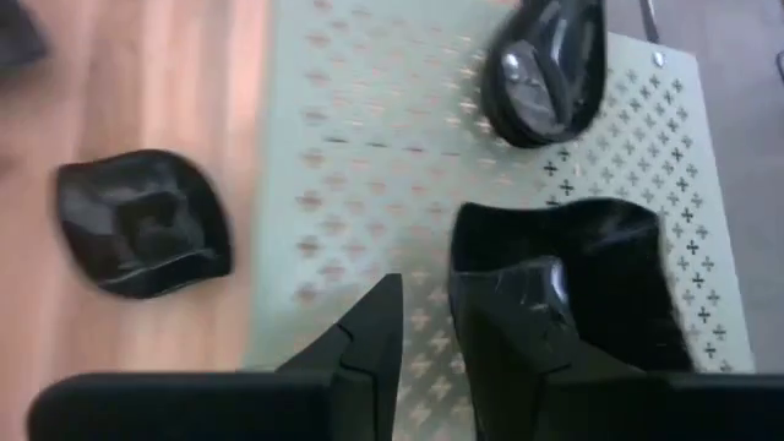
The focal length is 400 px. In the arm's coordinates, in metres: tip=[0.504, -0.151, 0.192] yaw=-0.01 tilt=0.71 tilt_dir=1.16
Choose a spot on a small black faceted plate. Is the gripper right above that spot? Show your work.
Small black faceted plate: at (140, 213)
Where the gripper would land: (388, 302)
Offset right in the picture: about -0.116 m
Offset up in the picture: about 0.059 m
Picture right, in the arm's axes = (cos(yaw), sin(yaw)) = (cos(-0.01), sin(-0.01)) = (1.000, -0.010)
Picture up, in the arm's axes = (-sin(yaw), cos(yaw)) = (0.010, 1.000)
Move = offset right * picture right + offset up * picture up = -0.116 * (1.000, -0.010) + 0.059 * (0.010, 1.000) = (-0.115, 0.060) m
Target = tip + move = (0.504, -0.151) + (-0.115, 0.060) = (0.389, -0.091) m
Distance to move = sqrt((-0.115)^2 + 0.060^2) = 0.130 m
Lined up (within 0.02 m)? 0.130 >= 0.02, so no
